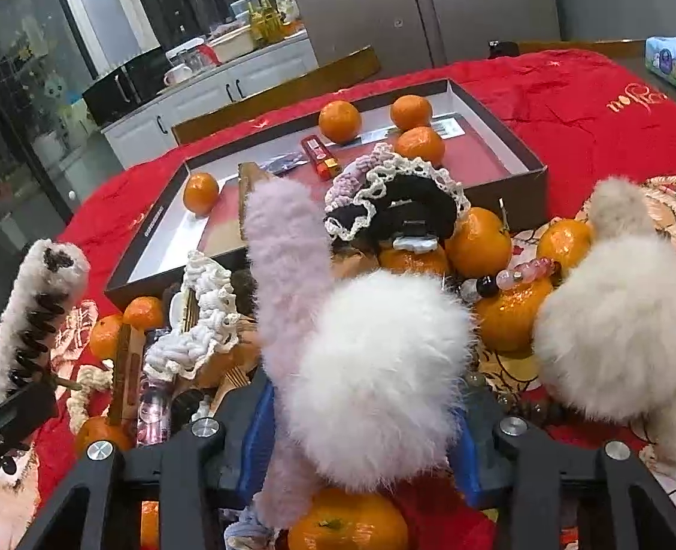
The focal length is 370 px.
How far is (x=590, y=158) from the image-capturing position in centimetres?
23.0

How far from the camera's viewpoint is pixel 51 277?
0.116 m

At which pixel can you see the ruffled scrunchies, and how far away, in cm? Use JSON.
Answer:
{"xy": [394, 196], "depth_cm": 15.0}

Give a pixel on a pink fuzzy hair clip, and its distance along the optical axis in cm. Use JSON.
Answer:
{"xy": [287, 287], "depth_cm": 10.1}

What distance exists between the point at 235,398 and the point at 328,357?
1.20 inches

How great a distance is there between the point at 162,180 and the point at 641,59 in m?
0.829

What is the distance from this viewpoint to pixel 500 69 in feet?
1.375

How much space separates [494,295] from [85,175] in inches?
92.48

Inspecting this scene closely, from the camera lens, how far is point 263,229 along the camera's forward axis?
10.5cm

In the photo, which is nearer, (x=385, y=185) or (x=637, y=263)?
(x=637, y=263)

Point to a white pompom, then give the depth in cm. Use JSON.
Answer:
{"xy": [376, 383], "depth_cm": 7.9}

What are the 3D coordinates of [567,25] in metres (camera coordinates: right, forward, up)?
(0.824, 0.916, 0.905)

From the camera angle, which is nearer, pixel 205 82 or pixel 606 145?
pixel 606 145

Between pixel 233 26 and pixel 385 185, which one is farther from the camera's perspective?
pixel 233 26

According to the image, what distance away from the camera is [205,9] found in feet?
5.399

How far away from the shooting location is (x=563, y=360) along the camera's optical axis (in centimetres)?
9.5

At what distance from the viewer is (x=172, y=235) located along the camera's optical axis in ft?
1.127

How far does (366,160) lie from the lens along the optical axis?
0.888ft

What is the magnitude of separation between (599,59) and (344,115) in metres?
0.402

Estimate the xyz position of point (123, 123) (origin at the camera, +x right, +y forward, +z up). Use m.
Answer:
(-1.217, 1.687, 0.828)
